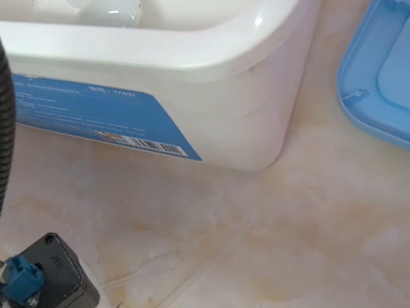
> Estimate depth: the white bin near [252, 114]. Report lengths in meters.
~0.208 meters.
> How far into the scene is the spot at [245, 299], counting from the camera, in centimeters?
~26.8 centimeters.
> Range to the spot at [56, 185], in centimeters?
~33.9 centimeters.
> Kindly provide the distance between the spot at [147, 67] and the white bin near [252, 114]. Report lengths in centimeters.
~8.1 centimeters.
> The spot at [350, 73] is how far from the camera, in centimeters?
~30.1 centimeters.
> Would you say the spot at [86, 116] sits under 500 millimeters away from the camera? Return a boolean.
True
